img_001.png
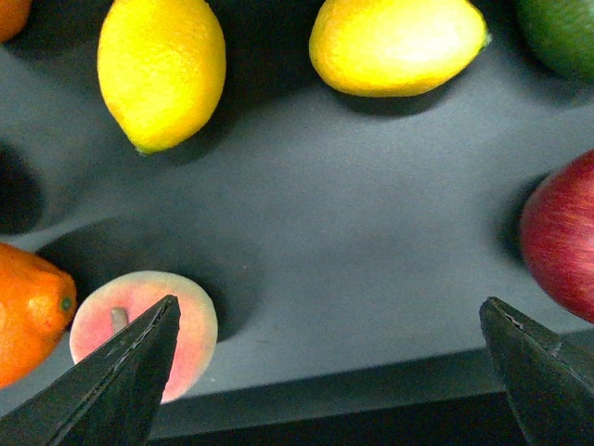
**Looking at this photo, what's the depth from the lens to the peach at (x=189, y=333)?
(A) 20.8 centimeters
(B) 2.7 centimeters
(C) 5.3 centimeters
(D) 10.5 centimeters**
(A)

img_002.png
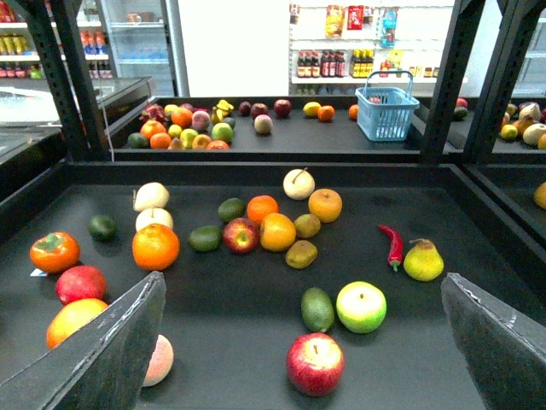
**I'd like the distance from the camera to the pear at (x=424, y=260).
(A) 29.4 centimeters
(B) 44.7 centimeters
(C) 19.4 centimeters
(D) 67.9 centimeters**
(D)

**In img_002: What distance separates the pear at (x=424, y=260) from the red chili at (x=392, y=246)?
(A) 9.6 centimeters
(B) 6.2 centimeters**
(A)

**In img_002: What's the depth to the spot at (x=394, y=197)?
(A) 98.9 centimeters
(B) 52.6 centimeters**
(A)

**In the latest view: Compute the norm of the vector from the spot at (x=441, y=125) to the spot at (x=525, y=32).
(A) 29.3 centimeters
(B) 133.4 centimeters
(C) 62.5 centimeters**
(A)

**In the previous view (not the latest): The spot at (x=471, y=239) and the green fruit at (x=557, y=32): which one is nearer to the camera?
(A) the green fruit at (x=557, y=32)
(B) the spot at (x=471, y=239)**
(A)

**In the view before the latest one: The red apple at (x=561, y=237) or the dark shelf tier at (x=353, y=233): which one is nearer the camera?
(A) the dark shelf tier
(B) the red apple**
(B)

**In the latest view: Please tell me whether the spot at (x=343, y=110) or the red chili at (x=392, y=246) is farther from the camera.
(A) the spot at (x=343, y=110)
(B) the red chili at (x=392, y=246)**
(A)

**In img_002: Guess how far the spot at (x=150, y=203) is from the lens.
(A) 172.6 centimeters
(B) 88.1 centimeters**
(B)

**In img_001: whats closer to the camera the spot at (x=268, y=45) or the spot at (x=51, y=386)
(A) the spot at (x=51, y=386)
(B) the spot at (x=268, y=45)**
(A)

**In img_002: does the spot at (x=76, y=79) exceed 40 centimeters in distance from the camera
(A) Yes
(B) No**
(A)

